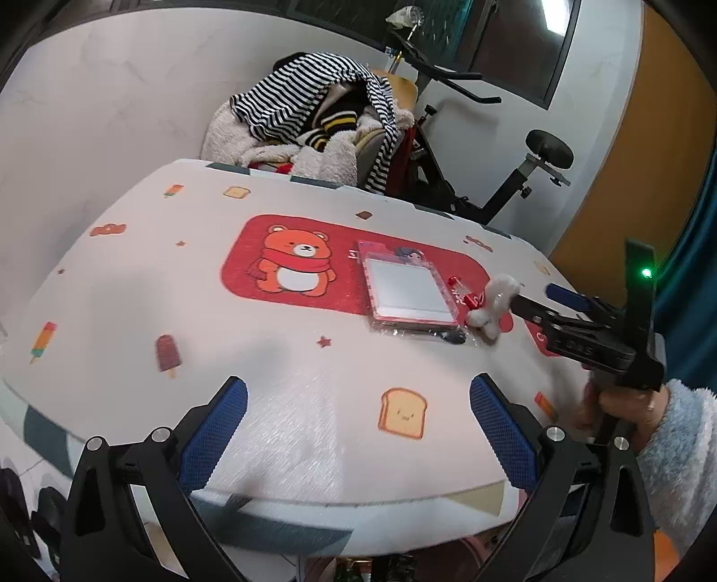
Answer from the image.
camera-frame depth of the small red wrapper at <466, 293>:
35.9 cm
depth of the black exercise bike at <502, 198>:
92.0 cm
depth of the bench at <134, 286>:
21.8 cm
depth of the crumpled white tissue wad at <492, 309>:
28.5 cm
